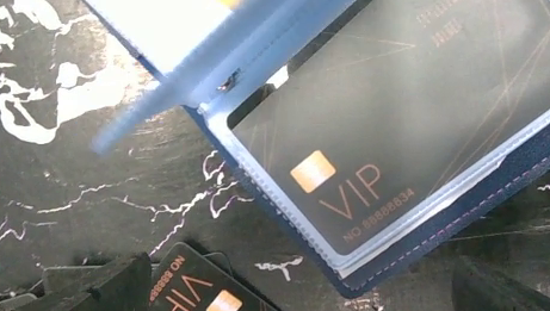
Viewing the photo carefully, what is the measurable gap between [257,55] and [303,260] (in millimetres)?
67

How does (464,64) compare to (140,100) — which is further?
(140,100)

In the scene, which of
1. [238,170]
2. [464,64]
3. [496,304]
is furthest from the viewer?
[238,170]

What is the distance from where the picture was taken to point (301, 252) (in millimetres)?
168

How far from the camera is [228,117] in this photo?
15.0cm

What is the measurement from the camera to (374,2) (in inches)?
5.33

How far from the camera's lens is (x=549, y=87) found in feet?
0.43

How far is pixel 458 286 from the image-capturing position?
5.55 inches

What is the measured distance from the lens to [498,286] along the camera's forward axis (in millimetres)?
111

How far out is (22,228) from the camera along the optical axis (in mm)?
190

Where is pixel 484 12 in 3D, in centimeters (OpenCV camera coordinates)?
(5.3, -3.6, 13.0)

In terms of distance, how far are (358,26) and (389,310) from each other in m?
0.09

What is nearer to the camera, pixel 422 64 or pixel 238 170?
pixel 422 64

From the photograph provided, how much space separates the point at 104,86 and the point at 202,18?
4.4 centimetres

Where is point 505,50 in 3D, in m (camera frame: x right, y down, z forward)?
(0.059, -0.027, 0.131)

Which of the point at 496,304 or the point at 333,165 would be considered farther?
the point at 333,165

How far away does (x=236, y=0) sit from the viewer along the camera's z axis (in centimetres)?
14.3

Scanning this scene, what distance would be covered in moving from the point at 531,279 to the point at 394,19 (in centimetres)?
9.0

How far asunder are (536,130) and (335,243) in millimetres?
64

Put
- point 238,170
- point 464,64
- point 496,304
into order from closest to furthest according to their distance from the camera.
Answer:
point 496,304 < point 464,64 < point 238,170

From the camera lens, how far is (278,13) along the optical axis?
0.14 metres

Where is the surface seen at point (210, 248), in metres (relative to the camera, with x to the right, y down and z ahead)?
(-0.022, 0.032, 0.175)

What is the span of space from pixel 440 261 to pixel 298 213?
0.05 m
